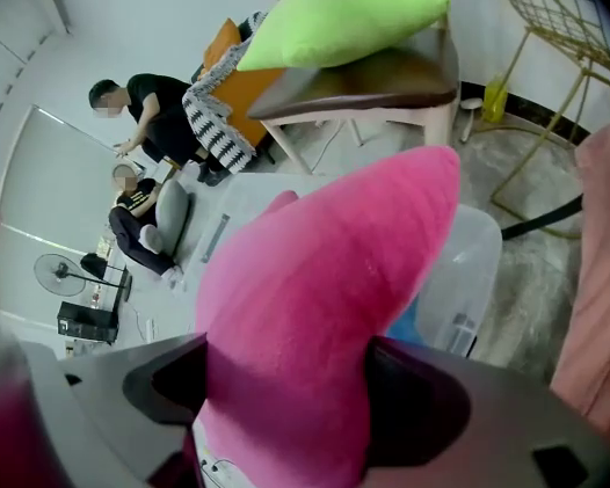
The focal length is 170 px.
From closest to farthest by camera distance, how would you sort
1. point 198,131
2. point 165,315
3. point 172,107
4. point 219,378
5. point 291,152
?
point 219,378 → point 291,152 → point 198,131 → point 172,107 → point 165,315

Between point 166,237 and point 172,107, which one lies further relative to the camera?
point 166,237

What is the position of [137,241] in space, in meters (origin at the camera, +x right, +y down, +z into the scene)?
(-1.117, -0.028, 0.879)

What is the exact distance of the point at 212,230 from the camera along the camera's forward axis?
0.500 metres

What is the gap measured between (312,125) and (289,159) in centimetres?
25.4

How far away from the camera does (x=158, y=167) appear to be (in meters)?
1.986

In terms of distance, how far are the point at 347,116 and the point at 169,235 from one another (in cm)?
138.2

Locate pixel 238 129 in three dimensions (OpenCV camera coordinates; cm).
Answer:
(-28.5, -51.4, 66.8)

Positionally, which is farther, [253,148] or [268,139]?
[268,139]

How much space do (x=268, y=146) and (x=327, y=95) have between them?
93.7 centimetres

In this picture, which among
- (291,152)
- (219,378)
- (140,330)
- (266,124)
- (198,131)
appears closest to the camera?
(219,378)

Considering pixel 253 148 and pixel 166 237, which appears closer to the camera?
pixel 253 148

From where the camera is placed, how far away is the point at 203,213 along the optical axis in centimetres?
113.9

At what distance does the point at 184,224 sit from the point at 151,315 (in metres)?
0.890

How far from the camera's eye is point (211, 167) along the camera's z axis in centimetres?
107.4

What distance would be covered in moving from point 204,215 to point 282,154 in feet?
2.252

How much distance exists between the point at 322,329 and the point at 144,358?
6.6 cm

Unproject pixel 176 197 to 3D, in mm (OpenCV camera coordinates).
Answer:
(-1018, -386, 1177)

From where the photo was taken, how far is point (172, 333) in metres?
0.896

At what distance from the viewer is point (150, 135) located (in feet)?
2.204

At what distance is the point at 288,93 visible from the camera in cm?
27.4

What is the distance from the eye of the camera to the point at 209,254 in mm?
501

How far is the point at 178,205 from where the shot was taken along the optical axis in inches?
45.83
